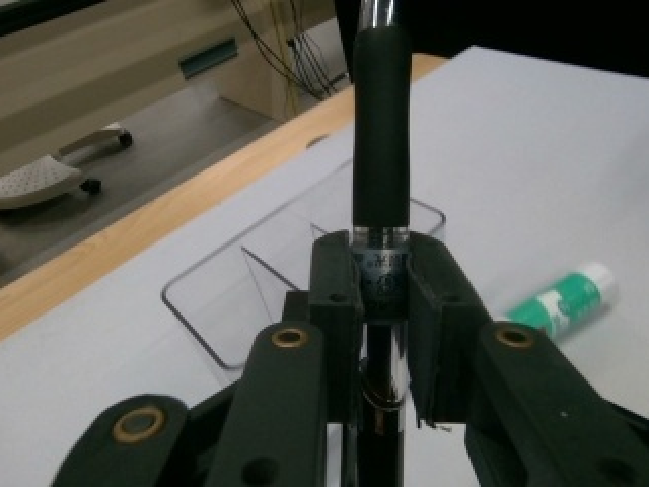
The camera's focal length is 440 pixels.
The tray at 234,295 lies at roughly 21.9 centimeters from the camera.
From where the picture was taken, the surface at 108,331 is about 31.6 centimeters away.
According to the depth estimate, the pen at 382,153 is 8.7 centimeters from the camera.
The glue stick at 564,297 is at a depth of 24.5 centimeters.
